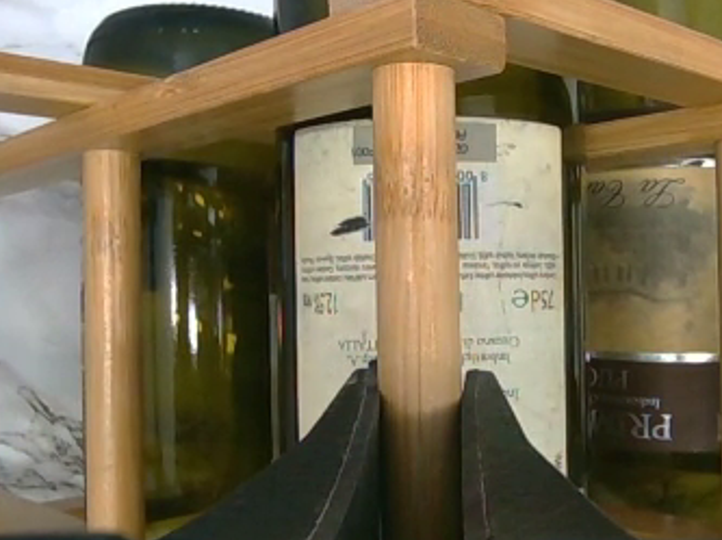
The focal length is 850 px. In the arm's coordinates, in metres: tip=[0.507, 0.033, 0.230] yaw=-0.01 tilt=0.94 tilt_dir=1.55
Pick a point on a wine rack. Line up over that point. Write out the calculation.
Wine rack: pixel (417, 187)
Where the gripper would land: (428, 391)
Gap right in the picture ≈ -0.001 m
Gap up in the picture ≈ 0.033 m
Picture right, in the arm's axes = (cos(yaw), sin(yaw)) = (cos(-0.01), sin(-0.01)) = (1.000, -0.010)
Picture up, in the arm's axes = (-sin(yaw), cos(yaw)) = (0.010, 1.000)
Move = gap right × picture right + gap up × picture up = -0.001 × (1.000, -0.010) + 0.033 × (0.010, 1.000) = (-0.001, 0.033) m
Target = tip + move = (0.507, 0.033) + (-0.001, 0.033) = (0.506, 0.066) m
Length of the move = √((-0.001)² + 0.033²) = 0.033 m
Already lined up (within 0.02 m)? 0.033 ≥ 0.02, so no
